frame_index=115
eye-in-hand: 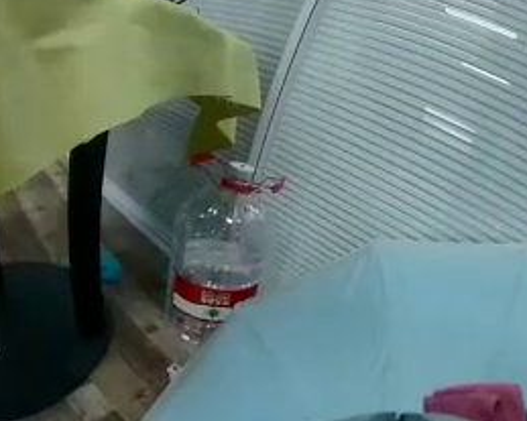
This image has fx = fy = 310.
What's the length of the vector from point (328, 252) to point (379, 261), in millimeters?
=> 420 millimetres.
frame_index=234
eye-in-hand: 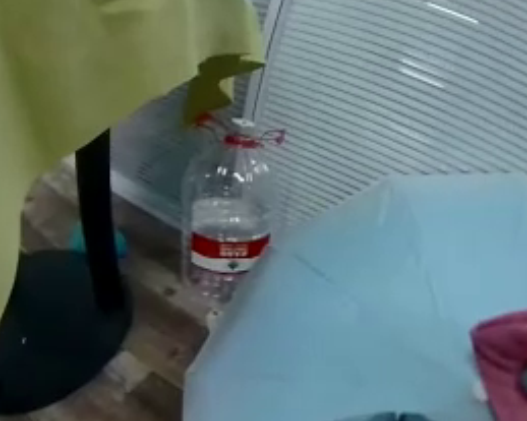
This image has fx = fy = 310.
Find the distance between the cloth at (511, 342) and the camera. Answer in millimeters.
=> 169 millimetres.
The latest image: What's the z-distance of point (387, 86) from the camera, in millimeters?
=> 729 millimetres.
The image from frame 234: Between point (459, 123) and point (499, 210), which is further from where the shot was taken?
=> Point (459, 123).
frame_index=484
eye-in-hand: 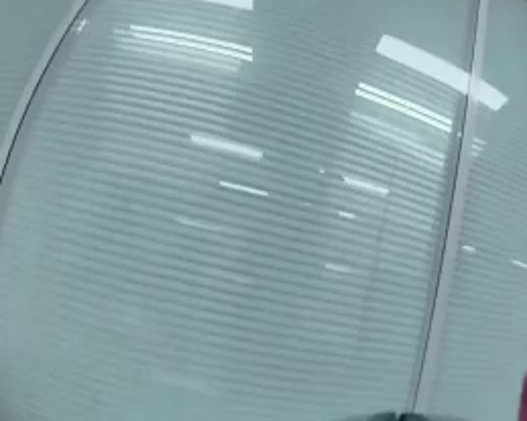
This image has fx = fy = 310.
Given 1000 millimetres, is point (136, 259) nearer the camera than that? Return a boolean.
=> True
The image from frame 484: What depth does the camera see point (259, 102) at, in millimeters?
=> 776 millimetres.
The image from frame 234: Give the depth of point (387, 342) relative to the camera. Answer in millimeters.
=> 299 millimetres.
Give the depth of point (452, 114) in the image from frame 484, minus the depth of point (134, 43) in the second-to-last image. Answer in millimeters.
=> 493 millimetres.
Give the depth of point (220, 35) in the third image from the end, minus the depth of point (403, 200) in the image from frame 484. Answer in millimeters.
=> -328 millimetres.
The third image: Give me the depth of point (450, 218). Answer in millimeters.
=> 707 millimetres.
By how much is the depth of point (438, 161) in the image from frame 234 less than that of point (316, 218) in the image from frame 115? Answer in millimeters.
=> 147 millimetres.
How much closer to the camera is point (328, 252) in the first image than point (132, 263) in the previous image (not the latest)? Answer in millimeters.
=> 252 millimetres.
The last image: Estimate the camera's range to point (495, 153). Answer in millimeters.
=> 739 millimetres.
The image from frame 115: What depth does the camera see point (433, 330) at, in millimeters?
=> 279 millimetres.
